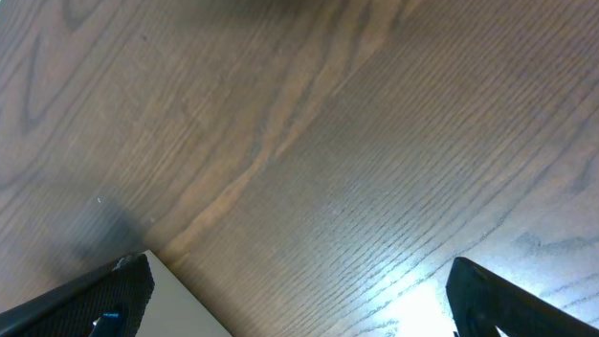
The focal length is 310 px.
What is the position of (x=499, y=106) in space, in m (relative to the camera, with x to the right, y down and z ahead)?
(0.148, -0.046, 0.230)

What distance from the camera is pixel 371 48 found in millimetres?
246

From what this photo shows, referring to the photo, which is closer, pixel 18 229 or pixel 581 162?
pixel 581 162

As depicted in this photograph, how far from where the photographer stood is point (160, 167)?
31.4 centimetres

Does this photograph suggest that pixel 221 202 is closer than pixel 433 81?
No

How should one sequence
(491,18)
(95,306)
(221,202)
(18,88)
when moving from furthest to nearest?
1. (18,88)
2. (221,202)
3. (491,18)
4. (95,306)

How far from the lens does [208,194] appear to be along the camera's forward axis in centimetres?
30.5

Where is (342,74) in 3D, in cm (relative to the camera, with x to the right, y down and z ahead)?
(3.5, -7.7, 25.5)

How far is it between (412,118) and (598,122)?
121 millimetres

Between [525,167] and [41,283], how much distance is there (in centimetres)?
54.2

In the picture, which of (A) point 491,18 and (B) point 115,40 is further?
(B) point 115,40

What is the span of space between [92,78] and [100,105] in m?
0.03

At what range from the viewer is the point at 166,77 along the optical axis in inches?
11.68

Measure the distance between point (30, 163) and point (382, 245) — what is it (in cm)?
40.9

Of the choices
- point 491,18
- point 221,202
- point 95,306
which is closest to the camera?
point 95,306

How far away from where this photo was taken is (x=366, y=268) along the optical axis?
27.6cm

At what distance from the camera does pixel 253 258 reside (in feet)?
0.99

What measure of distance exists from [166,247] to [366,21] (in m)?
0.29

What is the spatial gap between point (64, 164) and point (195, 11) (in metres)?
0.23

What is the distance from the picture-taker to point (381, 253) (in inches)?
10.63

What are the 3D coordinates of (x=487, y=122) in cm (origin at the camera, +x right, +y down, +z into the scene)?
(14.1, -3.5, 23.3)

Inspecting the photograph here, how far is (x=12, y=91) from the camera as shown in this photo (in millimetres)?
350

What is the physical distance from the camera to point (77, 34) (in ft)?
1.04
